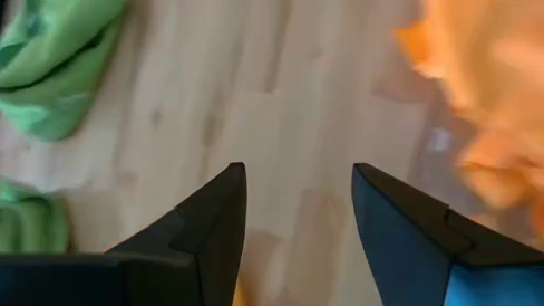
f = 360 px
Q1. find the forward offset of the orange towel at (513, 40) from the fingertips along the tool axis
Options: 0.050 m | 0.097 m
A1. 0.097 m

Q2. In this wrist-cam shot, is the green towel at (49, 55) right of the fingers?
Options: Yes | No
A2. No

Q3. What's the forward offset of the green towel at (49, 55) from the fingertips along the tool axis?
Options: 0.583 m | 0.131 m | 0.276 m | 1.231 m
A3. 0.276 m

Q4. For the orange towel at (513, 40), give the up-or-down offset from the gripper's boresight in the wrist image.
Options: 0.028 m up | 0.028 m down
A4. 0.028 m up

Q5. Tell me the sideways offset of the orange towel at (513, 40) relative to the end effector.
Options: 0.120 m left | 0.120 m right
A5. 0.120 m right

